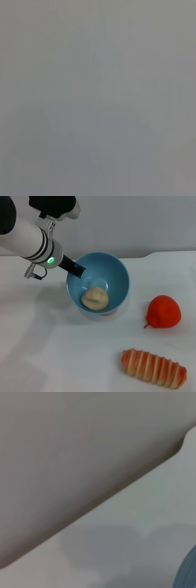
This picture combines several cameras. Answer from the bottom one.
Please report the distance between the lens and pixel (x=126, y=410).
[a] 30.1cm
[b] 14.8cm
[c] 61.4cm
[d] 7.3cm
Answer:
a
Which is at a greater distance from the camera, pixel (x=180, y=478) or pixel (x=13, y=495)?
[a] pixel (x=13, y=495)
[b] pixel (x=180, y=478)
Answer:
b
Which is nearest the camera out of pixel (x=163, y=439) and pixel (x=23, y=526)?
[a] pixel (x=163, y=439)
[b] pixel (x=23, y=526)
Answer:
b
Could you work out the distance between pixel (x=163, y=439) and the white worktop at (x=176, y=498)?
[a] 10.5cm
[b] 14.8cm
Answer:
a
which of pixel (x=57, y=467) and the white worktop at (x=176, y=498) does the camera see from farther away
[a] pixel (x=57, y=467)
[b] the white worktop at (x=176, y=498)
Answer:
b
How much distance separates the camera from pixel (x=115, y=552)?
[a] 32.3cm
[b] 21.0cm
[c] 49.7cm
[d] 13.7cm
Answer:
a
